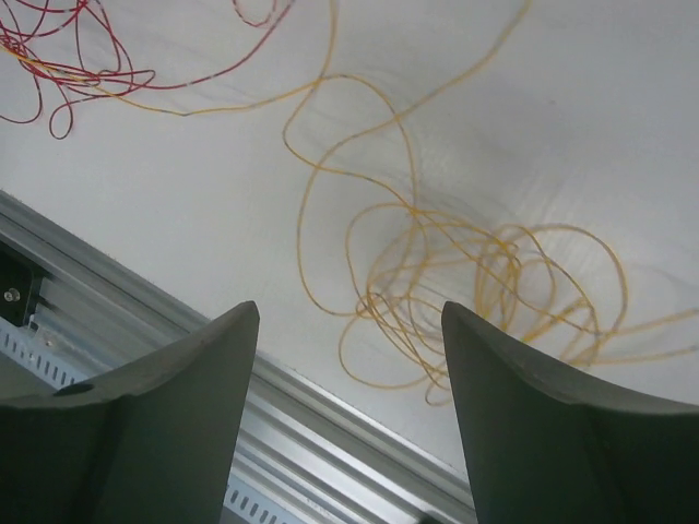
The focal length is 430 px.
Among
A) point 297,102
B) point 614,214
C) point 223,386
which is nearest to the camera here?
point 223,386

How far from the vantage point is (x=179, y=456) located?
86 mm

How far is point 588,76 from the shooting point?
259 mm

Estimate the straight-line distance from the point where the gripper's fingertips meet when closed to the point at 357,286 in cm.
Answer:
17.7

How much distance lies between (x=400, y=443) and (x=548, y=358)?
0.28 metres

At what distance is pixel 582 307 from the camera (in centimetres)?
28.7

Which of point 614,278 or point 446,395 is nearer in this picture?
point 614,278

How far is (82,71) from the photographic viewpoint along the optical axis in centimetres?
34.3

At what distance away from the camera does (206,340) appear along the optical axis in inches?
4.19

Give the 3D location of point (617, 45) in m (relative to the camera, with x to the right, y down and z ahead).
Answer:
(0.156, -0.128, 0.252)

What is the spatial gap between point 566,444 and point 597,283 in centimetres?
25.1

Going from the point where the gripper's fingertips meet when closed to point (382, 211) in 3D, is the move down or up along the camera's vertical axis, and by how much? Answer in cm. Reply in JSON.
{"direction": "up", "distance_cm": 5.5}

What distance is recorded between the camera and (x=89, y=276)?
0.39 meters

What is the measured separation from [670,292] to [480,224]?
0.12 meters

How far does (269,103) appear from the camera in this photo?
313 mm

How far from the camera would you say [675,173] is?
0.840 ft

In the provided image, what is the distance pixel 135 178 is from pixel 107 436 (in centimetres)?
34.0

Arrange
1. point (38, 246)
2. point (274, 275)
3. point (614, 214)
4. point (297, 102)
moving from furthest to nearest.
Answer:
point (38, 246) → point (274, 275) → point (297, 102) → point (614, 214)

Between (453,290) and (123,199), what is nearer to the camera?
(453,290)

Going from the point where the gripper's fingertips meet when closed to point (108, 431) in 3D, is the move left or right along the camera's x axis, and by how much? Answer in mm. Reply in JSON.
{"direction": "left", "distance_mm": 34}

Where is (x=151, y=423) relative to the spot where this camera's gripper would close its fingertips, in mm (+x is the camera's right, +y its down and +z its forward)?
(-34, 10, -76)

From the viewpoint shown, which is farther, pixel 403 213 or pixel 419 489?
pixel 419 489

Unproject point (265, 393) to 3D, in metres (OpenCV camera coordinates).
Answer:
(-0.075, 0.111, 0.367)

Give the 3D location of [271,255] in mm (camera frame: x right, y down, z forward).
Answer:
(-64, -6, 339)

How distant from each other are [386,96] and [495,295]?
0.16 metres

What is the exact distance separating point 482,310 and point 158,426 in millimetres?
262

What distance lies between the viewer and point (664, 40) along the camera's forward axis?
0.24 meters
